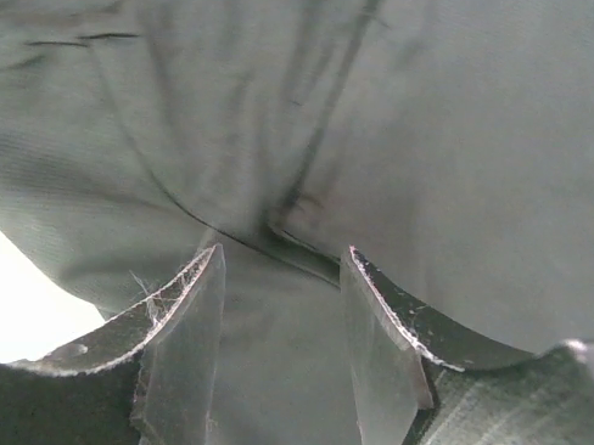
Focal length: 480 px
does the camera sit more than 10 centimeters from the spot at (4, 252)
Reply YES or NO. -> YES
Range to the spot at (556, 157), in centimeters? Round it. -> 21
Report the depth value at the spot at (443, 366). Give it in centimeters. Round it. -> 6
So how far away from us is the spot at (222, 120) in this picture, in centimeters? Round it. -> 17
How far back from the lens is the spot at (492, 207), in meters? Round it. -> 0.20
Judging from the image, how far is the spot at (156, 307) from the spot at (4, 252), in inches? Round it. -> 4
